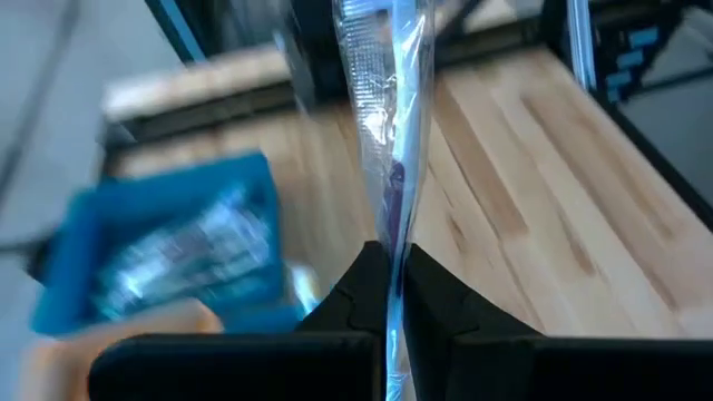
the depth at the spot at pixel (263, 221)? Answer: Roughly 453 mm from the viewpoint.
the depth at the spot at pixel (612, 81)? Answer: Roughly 683 mm from the viewpoint.
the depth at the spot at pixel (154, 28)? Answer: Roughly 2509 mm from the viewpoint.
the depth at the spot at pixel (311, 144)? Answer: Roughly 546 mm from the viewpoint.
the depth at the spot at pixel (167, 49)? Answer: Roughly 2346 mm from the viewpoint.
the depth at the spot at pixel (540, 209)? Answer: Roughly 441 mm from the viewpoint.
